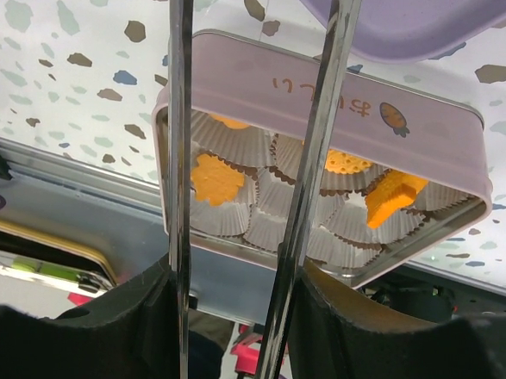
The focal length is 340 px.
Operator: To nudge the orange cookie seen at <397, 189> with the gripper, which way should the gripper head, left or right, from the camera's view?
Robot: Right
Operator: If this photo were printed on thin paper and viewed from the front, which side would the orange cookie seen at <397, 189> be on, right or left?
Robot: Right
